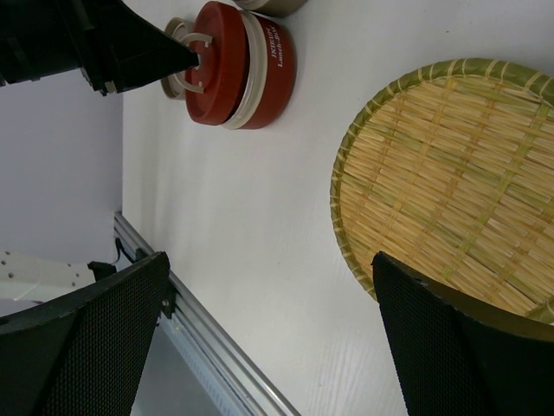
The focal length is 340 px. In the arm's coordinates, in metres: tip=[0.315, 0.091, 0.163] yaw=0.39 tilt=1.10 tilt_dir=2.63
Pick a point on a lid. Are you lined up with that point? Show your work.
Lid: at (220, 73)
Going straight down, the gripper lands at: (424, 227)
Error right in the image ~ -0.156 m
Error up in the image ~ 0.127 m
Image right, in the arm's axes = (cos(yaw), sin(yaw)) = (cos(0.39), sin(0.39)) = (0.925, 0.380)
Image up, in the arm's axes = (-sin(yaw), cos(yaw)) = (-0.380, 0.925)
Move = error right * image right + error up * image up = -0.156 * (0.925, 0.380) + 0.127 * (-0.380, 0.925) = (-0.193, 0.058) m
New position = tip + move = (0.315, 0.091) + (-0.193, 0.058) = (0.122, 0.149) m
Length of the move = sqrt((-0.193)**2 + 0.058**2) = 0.202 m
Lined up (within 0.02 m)? 0.202 >= 0.02, so no
